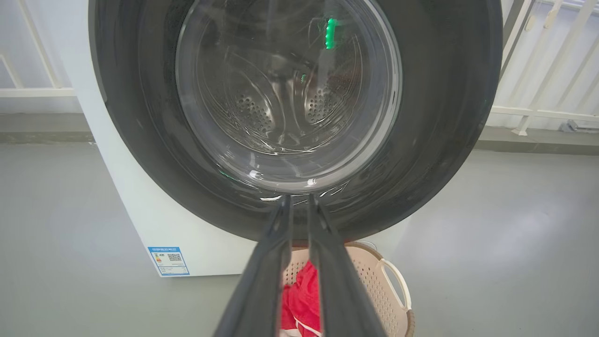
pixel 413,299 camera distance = 23.9 in.
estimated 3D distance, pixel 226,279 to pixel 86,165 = 38.3 in.
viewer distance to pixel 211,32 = 12.4 in.
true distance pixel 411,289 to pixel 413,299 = 1.2 in.
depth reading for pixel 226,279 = 24.5 in.
